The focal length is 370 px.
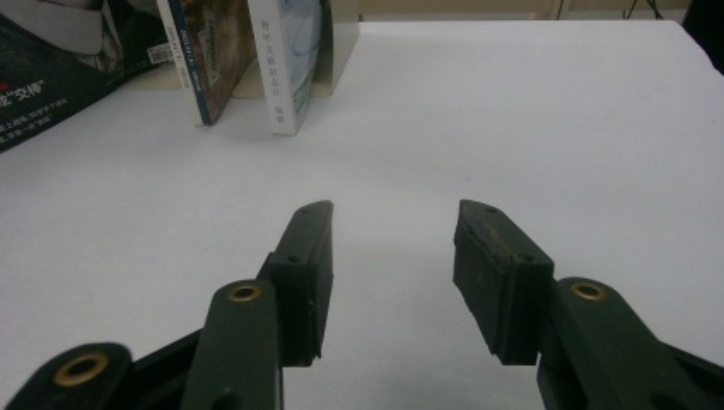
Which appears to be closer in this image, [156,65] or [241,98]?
[241,98]

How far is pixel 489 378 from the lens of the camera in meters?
0.126

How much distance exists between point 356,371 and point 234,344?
0.087 m

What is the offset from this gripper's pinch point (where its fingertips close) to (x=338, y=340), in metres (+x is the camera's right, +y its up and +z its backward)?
(-0.018, -0.045, -0.028)

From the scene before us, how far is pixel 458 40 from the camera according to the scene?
1.124ft

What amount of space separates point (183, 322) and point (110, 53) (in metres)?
0.264

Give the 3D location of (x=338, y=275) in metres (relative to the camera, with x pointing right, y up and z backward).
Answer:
(-0.010, -0.030, -0.162)

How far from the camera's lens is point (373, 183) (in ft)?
0.673

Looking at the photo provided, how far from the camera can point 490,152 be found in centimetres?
21.6

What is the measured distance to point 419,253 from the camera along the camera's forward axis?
16.7 centimetres

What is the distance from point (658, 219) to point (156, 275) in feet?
0.765

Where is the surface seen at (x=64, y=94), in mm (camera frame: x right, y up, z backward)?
(-228, 85, -282)

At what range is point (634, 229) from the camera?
167 millimetres

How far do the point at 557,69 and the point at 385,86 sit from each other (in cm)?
13.4

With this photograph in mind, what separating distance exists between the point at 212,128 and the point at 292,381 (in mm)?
194

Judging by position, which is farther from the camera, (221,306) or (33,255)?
(33,255)

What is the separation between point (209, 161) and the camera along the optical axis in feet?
0.767

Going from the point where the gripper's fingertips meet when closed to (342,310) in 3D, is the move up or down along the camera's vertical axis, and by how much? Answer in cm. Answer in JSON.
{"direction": "down", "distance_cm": 3.5}

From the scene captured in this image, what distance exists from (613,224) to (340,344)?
0.135 metres

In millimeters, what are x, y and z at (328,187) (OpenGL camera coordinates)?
(-18, 10, -206)

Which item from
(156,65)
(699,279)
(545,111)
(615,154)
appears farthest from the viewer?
(156,65)

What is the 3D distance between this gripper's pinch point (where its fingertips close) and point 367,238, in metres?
0.065

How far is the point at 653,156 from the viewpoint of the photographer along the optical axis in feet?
0.664

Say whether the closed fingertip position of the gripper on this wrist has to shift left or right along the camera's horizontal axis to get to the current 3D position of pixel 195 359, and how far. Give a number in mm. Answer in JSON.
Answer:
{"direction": "left", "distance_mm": 33}

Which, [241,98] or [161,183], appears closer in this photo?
[161,183]

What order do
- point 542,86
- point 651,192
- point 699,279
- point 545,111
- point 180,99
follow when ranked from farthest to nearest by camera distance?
point 180,99 → point 542,86 → point 545,111 → point 651,192 → point 699,279

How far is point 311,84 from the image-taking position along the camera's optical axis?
283mm
